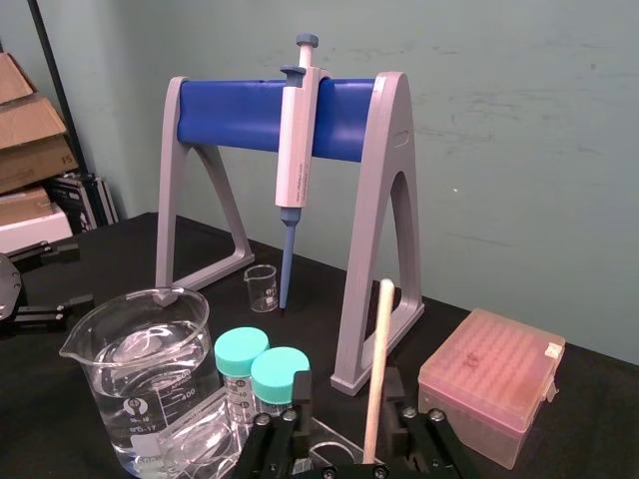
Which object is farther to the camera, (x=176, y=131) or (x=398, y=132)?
(x=176, y=131)

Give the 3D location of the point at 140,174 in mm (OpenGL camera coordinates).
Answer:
(-672, 263, -1437)

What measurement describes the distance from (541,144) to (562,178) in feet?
0.204

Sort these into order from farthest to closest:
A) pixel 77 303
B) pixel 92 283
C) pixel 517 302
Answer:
pixel 517 302
pixel 92 283
pixel 77 303

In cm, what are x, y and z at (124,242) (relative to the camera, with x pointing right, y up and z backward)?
(-36.3, 0.5, -71.3)

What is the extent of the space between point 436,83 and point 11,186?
1.656 metres

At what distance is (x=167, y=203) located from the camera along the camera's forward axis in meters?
0.479

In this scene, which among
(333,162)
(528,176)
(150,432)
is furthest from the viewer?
(333,162)

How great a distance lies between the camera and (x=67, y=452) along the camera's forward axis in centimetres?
32.0

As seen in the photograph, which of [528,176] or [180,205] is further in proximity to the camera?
[180,205]

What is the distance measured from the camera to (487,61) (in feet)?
2.009

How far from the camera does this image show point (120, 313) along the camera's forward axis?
30.8 centimetres

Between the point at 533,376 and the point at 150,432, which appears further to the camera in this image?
the point at 533,376

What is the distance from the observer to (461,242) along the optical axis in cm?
74.9

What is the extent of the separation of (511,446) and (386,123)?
258mm

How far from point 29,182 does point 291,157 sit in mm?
1692

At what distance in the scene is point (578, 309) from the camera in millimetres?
662

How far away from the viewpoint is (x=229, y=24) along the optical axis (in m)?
0.913

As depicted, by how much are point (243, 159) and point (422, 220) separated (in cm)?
50.7

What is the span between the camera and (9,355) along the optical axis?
43.5 centimetres

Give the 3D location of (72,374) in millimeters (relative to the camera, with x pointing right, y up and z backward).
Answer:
(-259, -133, -402)

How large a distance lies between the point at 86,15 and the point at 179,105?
1174mm

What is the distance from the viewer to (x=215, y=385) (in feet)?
0.978
